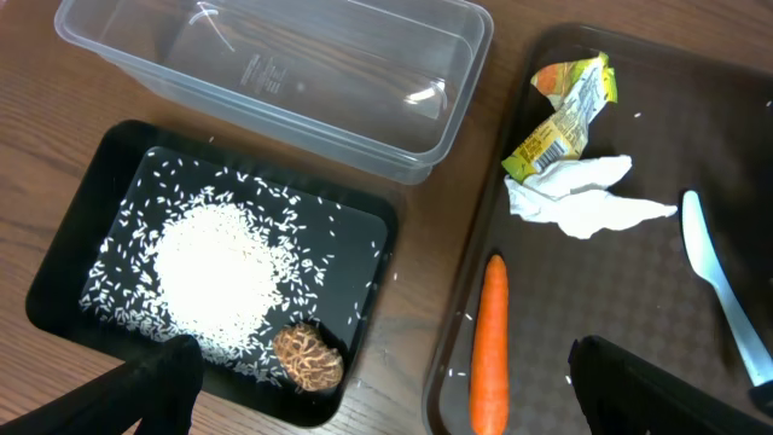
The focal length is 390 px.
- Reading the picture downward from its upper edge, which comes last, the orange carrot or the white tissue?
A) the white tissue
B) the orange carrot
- B
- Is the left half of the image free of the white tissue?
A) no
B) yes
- B
